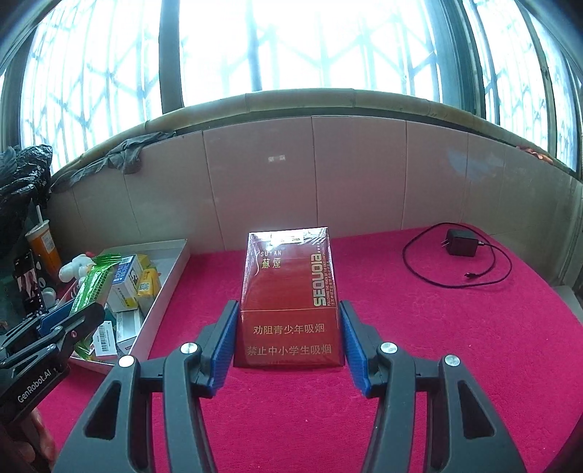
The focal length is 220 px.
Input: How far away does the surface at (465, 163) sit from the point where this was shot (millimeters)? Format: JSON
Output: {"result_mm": 396}
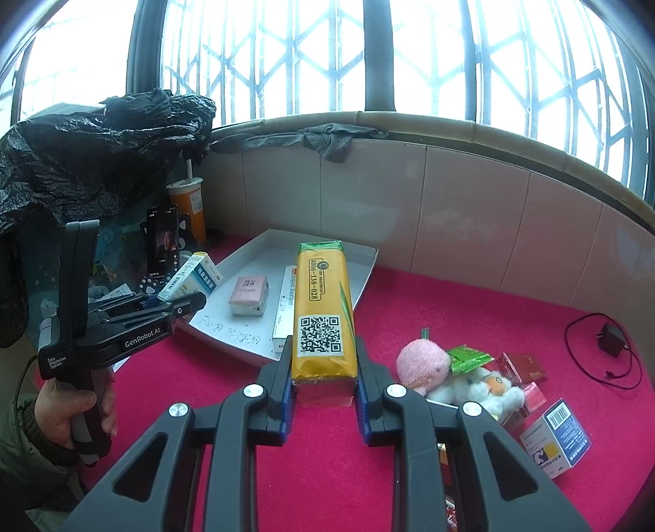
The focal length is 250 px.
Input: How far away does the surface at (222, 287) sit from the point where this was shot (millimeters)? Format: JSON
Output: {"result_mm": 439}
